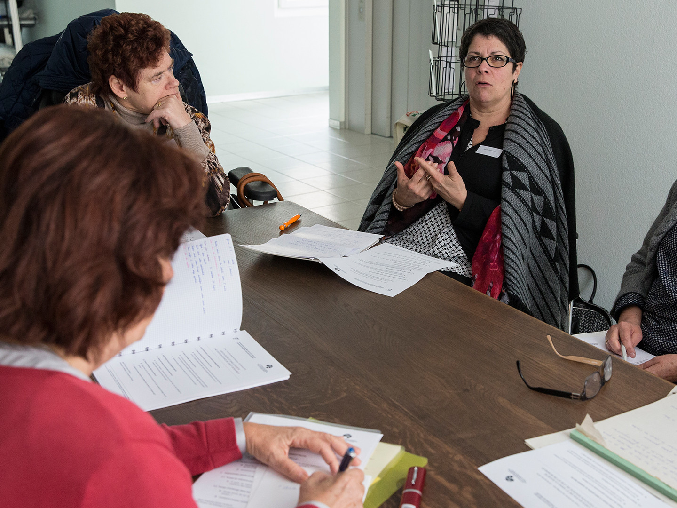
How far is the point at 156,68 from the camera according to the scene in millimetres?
2295

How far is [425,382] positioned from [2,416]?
744 millimetres

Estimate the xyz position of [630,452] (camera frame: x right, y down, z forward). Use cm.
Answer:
(43, 29, 100)

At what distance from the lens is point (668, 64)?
8.12ft

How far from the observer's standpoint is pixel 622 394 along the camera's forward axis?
1.16 metres

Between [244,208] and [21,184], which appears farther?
[244,208]

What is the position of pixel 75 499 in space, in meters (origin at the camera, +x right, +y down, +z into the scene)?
(-0.24, 0.22, 0.61)

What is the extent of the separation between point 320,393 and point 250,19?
7.98m

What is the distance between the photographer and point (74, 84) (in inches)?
101

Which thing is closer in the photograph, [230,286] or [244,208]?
[230,286]

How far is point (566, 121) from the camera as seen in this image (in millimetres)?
2903

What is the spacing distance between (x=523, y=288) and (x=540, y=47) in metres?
1.33

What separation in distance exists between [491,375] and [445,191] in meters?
0.99

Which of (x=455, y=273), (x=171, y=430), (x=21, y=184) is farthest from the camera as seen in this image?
(x=455, y=273)

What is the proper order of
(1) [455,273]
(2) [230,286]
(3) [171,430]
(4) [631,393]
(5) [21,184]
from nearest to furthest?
(5) [21,184]
(3) [171,430]
(4) [631,393]
(2) [230,286]
(1) [455,273]

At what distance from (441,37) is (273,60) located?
559cm

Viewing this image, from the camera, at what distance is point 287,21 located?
342 inches

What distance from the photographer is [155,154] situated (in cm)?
68

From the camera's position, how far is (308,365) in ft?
4.14

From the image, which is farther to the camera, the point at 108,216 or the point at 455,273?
the point at 455,273

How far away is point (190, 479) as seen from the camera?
0.73 m

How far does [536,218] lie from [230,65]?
695 centimetres

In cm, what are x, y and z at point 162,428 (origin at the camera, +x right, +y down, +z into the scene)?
(-26, 26, 100)
